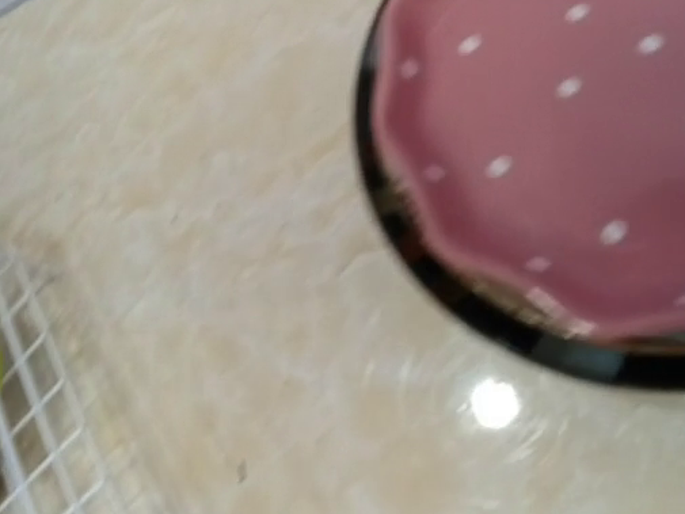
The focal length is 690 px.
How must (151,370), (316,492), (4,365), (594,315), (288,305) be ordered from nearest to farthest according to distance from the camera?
1. (594,315)
2. (316,492)
3. (288,305)
4. (151,370)
5. (4,365)

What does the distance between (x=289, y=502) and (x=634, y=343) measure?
158 mm

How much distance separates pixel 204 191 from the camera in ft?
1.142

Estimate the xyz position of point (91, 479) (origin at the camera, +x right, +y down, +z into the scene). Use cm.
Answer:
(-12.8, 11.4, 33.3)

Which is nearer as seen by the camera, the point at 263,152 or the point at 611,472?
the point at 611,472

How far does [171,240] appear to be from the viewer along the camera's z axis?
35.0 centimetres

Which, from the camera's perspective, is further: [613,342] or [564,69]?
[564,69]

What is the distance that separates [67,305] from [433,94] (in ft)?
0.817

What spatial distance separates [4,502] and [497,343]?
30.4cm

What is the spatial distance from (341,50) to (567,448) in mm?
210

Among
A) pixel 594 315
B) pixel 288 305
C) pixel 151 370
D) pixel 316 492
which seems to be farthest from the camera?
pixel 151 370

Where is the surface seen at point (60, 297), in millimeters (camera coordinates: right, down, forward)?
(-163, 24, 382)

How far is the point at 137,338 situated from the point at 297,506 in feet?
0.413

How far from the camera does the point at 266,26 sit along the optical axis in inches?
14.24

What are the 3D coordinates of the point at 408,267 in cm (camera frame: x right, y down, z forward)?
(2.2, 0.4, 23.3)

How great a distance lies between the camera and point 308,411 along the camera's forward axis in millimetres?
284

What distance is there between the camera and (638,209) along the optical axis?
189 mm

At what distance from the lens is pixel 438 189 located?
217mm

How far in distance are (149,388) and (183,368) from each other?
2.3 cm

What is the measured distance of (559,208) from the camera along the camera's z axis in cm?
20.2

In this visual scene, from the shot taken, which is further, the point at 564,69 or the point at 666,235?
the point at 564,69

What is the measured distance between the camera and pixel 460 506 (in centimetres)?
24.3

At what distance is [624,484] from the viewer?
0.714 feet
